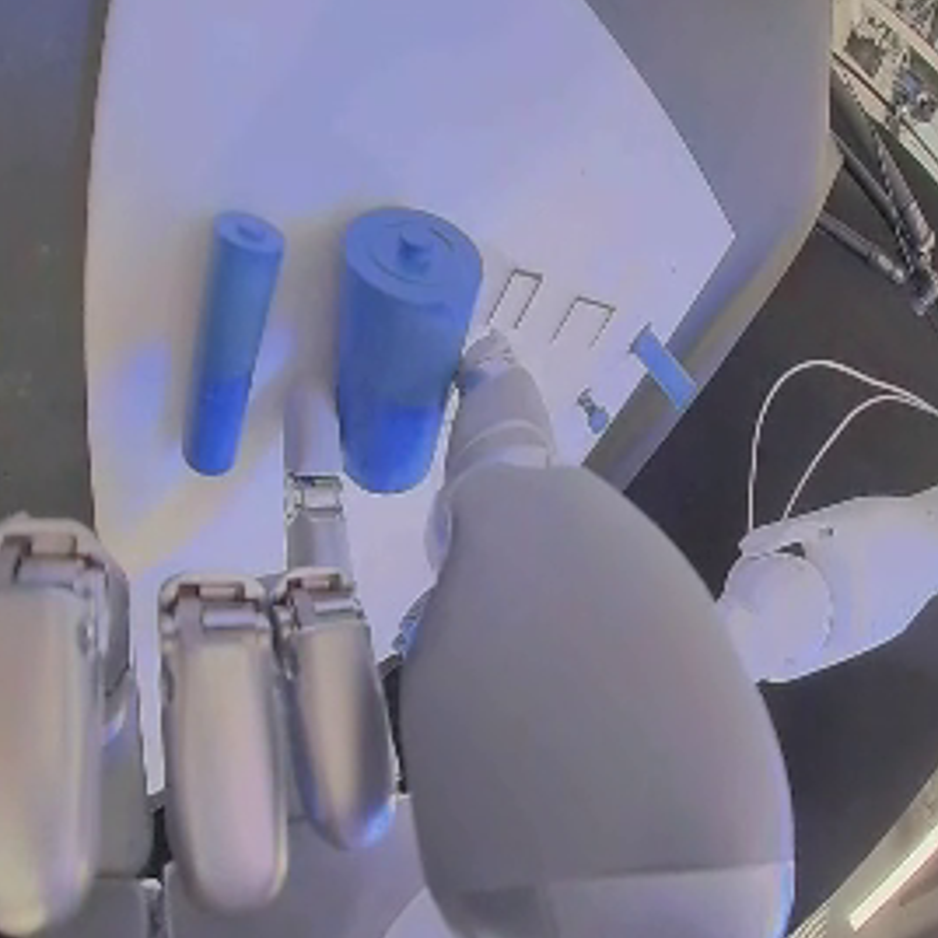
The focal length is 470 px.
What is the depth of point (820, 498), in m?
0.570
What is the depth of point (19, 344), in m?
0.074
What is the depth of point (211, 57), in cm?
6.2
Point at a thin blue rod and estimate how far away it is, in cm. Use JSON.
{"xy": [232, 337], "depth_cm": 9.0}
